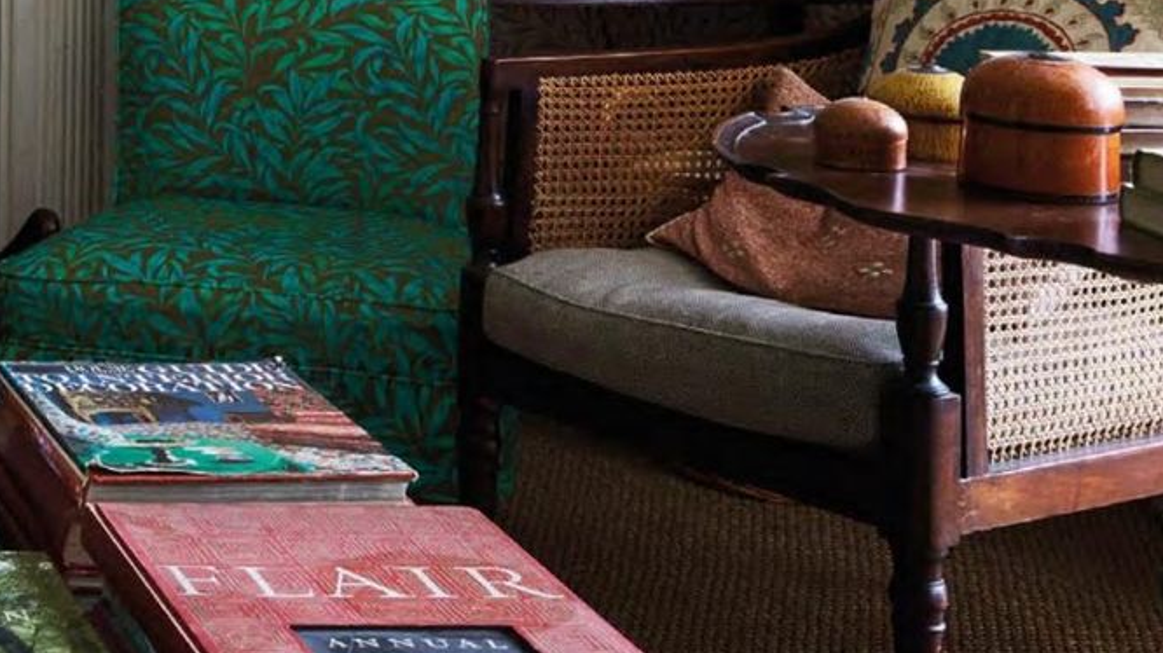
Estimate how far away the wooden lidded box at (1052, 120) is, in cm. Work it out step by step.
Endpoints: (961, 122), (1124, 122)
Actual size ≈ 12.4 cm
Size in pixels = 1124 - 961 = 163 px
Focal length ≈ 2500 px
Distance from the camera = focal length * actual size / size in pixels = 2500 * 12.4 / 163 = 190.2 cm
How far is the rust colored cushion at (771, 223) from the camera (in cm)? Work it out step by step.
Endpoints: (717, 177), (896, 311)
Actual size ≈ 24.3 cm
Size in pixels = sqrt((896 - 717)^2 + (311 - 177)^2) = 224 px
Distance from the camera = focal length * actual size / size in pixels = 2500 * 24.3 / 224 = 271.2 cm
